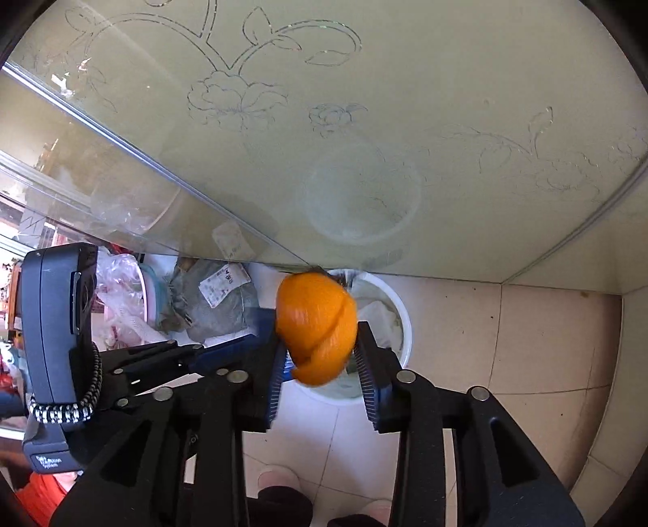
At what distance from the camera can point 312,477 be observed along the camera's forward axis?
0.427m

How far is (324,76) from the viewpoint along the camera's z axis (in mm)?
68

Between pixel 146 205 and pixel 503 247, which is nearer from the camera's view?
pixel 503 247

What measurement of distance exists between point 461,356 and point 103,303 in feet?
2.759

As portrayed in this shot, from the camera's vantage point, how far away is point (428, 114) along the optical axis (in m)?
0.074

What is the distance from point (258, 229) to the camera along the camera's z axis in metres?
0.260

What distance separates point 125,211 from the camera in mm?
254

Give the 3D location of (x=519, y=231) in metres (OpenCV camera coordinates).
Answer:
(0.147, -0.027, 0.135)

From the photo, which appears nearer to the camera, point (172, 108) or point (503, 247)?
point (172, 108)

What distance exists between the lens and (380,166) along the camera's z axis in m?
0.116

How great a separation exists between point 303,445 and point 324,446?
0.051 metres

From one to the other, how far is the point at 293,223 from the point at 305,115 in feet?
0.445

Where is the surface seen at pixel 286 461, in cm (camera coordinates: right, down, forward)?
(-7.2, 45.4, 45.7)

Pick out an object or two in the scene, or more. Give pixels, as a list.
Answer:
- black-and-white braided cord (73,410)
- glass door (405,122)
- white bin (401,320)

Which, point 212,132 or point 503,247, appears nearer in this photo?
point 212,132

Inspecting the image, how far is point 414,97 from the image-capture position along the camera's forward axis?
0.224 feet

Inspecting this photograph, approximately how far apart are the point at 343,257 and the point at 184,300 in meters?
0.439

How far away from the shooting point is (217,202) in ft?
0.652
